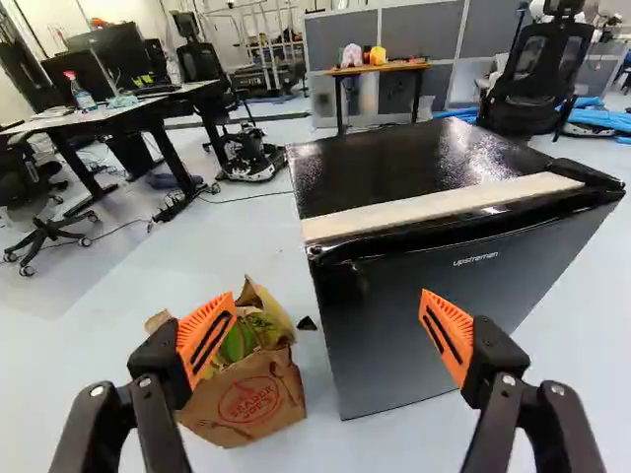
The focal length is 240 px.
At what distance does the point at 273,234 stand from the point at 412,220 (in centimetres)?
135.4

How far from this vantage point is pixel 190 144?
3227 millimetres

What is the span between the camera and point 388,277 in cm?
32.2

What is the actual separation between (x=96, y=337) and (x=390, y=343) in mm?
1431

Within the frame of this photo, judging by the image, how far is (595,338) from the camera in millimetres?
888

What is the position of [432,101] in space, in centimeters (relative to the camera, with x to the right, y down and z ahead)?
(123.7, -168.4, 271.1)

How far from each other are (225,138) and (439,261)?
9.163 ft

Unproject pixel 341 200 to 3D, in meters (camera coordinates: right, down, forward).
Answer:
(0.025, -0.071, 0.366)

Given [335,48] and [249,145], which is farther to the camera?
[335,48]

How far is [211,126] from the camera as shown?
2001mm

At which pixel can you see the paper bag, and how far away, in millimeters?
[250, 393], 677 millimeters

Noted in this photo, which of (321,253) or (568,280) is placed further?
(568,280)

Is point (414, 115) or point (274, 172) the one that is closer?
point (274, 172)

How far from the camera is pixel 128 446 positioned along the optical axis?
0.78m

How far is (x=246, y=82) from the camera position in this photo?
4494 millimetres

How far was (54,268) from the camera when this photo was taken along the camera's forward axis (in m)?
1.57

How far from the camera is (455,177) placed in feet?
1.26

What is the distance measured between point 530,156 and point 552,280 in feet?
0.77
